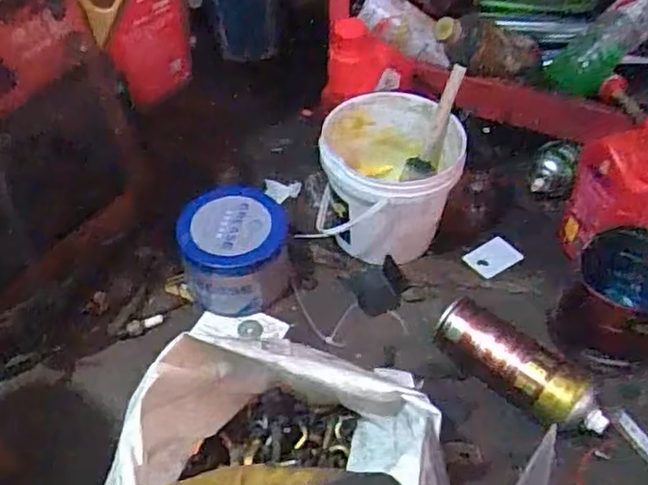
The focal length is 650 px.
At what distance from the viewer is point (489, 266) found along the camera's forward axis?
0.803m

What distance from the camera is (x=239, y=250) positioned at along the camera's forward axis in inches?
28.22

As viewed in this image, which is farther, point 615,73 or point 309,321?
point 615,73

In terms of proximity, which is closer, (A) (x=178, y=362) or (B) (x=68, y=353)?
(A) (x=178, y=362)

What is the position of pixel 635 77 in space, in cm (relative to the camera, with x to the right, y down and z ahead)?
(40.7, -21.5, 84.9)

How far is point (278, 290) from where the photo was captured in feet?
2.488

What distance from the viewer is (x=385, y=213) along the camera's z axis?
0.739 meters

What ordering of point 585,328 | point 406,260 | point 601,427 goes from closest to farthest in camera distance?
point 601,427 < point 585,328 < point 406,260

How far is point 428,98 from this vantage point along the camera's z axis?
78.7 cm

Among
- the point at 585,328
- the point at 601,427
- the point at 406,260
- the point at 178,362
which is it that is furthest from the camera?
the point at 406,260

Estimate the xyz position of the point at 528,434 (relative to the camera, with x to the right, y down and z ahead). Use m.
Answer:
(0.203, 0.190, 0.646)

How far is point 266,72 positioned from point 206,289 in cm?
44.7

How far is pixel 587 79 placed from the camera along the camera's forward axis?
2.768 feet

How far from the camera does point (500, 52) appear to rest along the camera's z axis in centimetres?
81.7

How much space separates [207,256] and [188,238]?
0.029m

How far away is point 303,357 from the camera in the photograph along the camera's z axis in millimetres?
507

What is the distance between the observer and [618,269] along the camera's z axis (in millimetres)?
707

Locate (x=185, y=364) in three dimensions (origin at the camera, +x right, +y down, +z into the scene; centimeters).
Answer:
(-10.5, 9.2, 49.1)

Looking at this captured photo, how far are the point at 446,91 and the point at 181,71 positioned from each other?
448mm

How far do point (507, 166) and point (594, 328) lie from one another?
0.748 ft

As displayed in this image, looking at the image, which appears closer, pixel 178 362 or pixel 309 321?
pixel 178 362

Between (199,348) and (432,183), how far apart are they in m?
0.332

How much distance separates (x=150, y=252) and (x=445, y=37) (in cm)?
46.1
